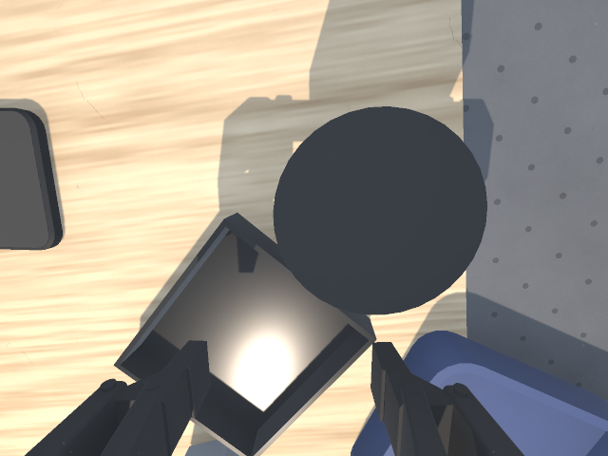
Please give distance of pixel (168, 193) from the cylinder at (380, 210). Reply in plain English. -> Looks like 129 mm.
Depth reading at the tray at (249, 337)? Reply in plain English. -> Estimated at 168 mm.
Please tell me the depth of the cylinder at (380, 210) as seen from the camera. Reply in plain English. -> Close to 72 mm.
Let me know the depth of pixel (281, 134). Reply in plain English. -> Roughly 147 mm from the viewpoint.
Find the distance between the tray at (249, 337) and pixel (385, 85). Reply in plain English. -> They're about 158 mm apart.
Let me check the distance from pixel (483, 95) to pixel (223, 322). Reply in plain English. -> I'd say 186 mm.
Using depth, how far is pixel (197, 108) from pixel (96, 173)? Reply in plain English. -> Just about 70 mm.
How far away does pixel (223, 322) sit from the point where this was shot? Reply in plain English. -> Looks like 168 mm.
